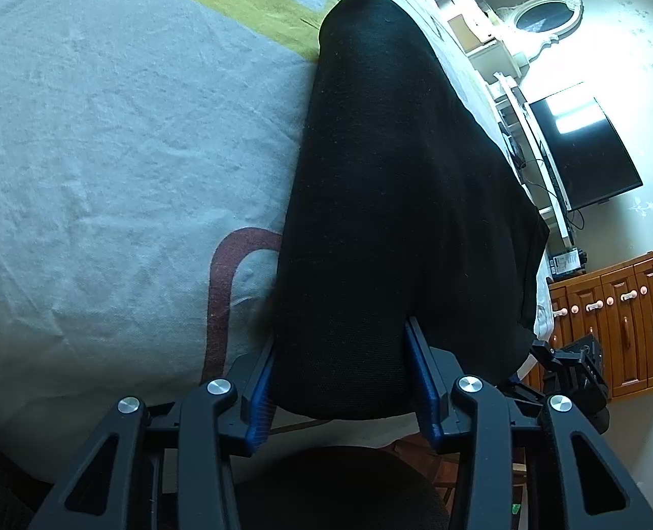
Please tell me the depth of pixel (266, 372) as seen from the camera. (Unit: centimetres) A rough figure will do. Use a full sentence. The depth of pixel (266, 372) is 9 cm.
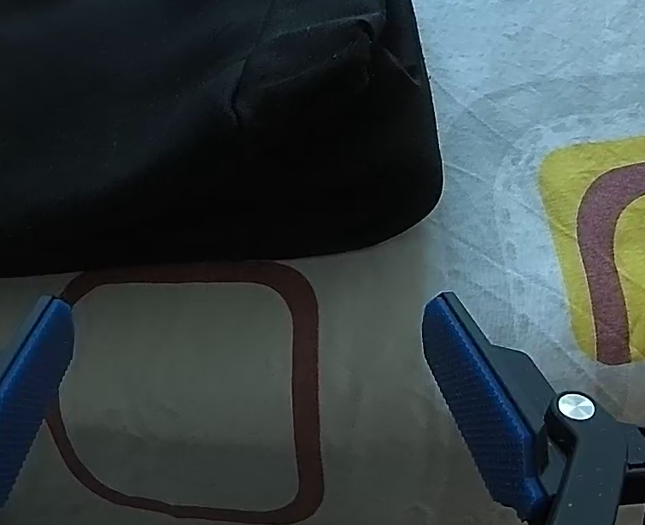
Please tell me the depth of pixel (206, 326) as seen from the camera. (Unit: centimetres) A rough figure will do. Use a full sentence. The depth of pixel (206, 326) is 17 cm.
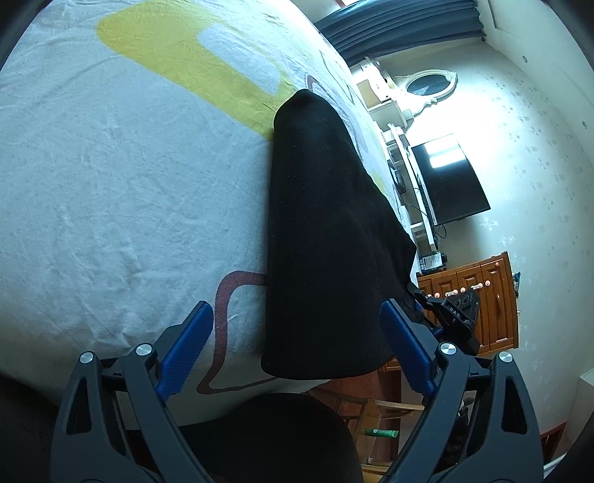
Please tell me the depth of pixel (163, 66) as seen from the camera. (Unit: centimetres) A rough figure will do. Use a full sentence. The depth of pixel (163, 66) is 11 cm.
